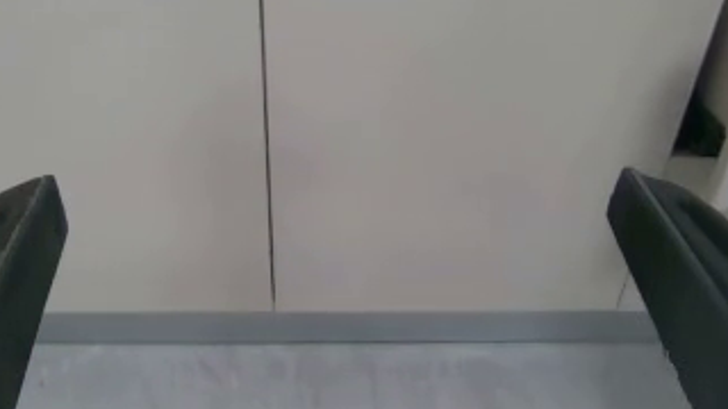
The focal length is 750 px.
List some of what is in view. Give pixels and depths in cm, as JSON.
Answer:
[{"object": "cupboard doors", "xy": [278, 60], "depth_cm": 68.6}]

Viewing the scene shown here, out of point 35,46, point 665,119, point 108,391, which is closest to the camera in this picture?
point 35,46

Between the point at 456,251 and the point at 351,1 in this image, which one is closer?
the point at 351,1

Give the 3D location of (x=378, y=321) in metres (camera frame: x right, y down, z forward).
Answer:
(0.017, 0.157, 0.988)

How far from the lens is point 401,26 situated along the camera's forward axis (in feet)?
2.224

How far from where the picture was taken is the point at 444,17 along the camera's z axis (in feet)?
2.224

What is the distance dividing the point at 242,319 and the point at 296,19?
0.441 m

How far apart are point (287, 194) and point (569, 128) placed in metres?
0.294

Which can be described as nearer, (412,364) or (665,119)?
(665,119)

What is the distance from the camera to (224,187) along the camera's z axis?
771 millimetres

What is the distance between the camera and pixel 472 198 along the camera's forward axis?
81.4 centimetres

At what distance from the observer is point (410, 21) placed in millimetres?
676

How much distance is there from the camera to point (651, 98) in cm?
75.4

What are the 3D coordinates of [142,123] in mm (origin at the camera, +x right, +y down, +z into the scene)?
(-220, -80, 713)

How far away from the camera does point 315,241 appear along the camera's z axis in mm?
832

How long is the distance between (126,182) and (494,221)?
40.3 cm

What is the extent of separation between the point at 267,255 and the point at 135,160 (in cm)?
18.9

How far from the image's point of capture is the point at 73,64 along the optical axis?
0.666 meters
